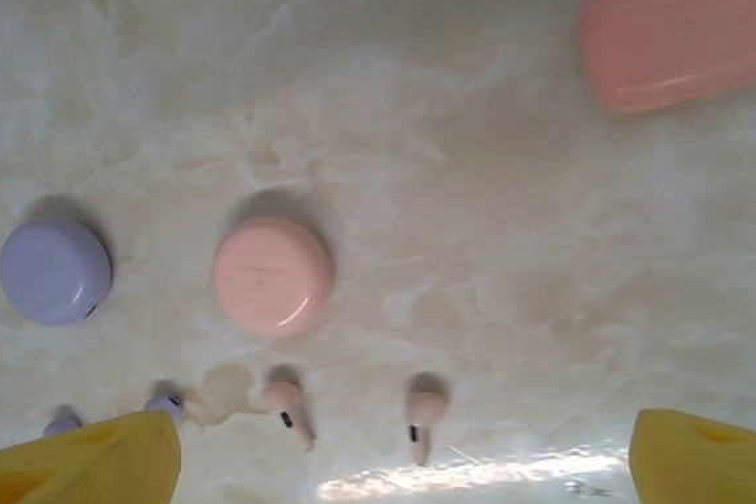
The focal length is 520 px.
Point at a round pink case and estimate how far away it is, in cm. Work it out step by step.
Pixel: (272, 274)
Endpoints: (273, 217), (273, 337)
Size in pixels = 337 - 217 = 120 px
Actual size ~ 4.8 cm
Depth = focal length * actual size / size in pixels = 520 * 4.8 / 120 = 20.8 cm
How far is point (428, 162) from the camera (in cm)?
20.3
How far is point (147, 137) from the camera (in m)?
0.227
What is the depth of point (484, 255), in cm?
20.2
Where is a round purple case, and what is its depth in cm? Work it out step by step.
Pixel: (54, 272)
Endpoints: (55, 218), (55, 326)
Size in pixels = 326 - 218 = 108 px
Actual size ~ 4.8 cm
Depth = focal length * actual size / size in pixels = 520 * 4.8 / 108 = 23.1 cm
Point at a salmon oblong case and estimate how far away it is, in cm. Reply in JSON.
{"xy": [685, 25], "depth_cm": 16.0}
